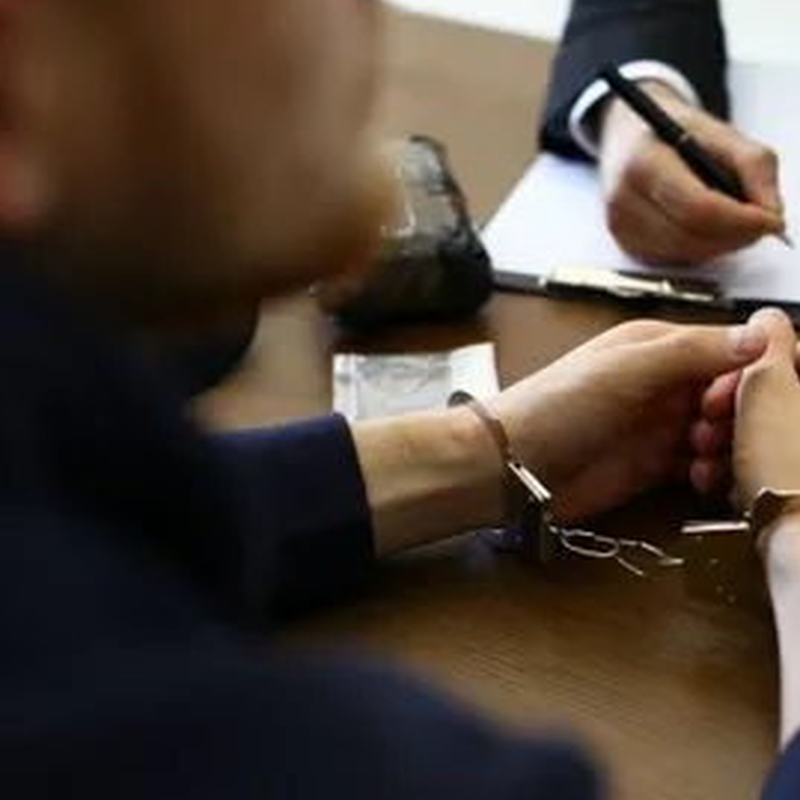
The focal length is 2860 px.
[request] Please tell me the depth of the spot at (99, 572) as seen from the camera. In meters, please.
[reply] ~1.020 meters
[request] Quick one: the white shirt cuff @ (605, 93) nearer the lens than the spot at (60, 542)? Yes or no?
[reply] no
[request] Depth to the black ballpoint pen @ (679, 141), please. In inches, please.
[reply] ~65.3 inches
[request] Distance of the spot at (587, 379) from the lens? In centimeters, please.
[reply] ~146.9 centimeters
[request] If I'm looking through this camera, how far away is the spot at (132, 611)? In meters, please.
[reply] ~1.021 meters
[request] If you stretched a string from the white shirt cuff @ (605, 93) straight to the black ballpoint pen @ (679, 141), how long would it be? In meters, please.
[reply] ~0.071 meters
